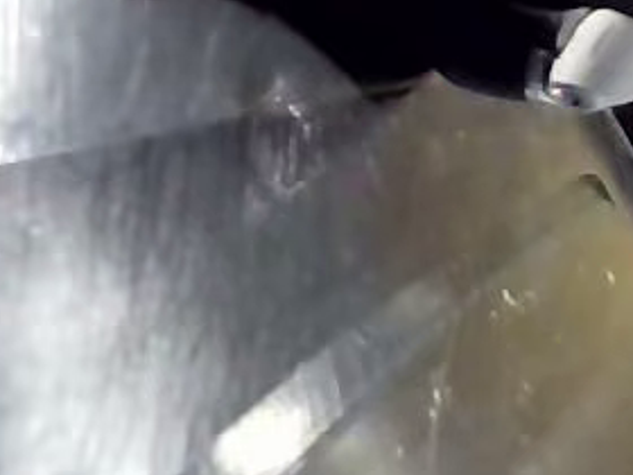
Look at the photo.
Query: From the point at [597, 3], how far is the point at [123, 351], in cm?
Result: Roughly 6.1 centimeters
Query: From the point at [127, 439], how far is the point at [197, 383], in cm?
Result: Roughly 1.1 centimeters
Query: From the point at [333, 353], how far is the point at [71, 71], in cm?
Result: Roughly 5.2 centimeters
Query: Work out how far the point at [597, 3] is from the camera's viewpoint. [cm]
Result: Roughly 7.1 centimeters
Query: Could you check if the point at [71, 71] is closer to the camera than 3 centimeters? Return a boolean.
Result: False
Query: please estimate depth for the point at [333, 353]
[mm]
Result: Roughly 101 millimeters
